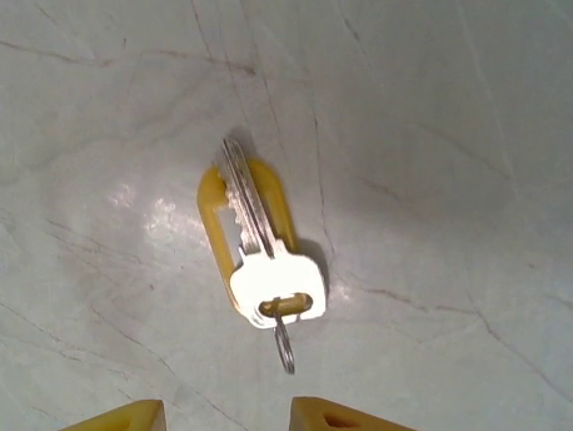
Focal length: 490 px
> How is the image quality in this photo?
The picture is a little soft and grainy, with a bright glare on the metal.
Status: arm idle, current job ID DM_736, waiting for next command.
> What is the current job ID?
DM_736
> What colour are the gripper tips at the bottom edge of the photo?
Yellow
> Along the approach axis only, how far from the fingertips to the keys seen at (262, 253)? I need it in cm. A rough figure will do.
5 cm.
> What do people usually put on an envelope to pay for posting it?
A stamp
> Where is the keys seen at (262, 253) left-right relative to the gripper fingers, and how far? I need it in cm. A rough figure will do.
1 cm to the right, roughly.
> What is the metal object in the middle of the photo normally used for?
Opening a lock
